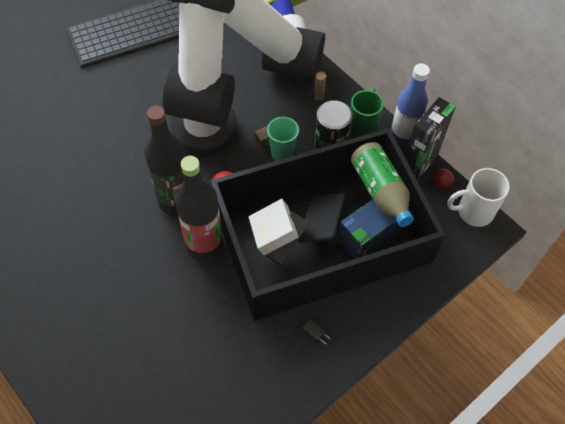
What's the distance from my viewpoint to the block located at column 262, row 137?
Somewhere near 155 centimetres.
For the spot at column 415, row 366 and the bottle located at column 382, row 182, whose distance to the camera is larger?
My answer is the spot at column 415, row 366.
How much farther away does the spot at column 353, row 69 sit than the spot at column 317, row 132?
Something like 68 centimetres.
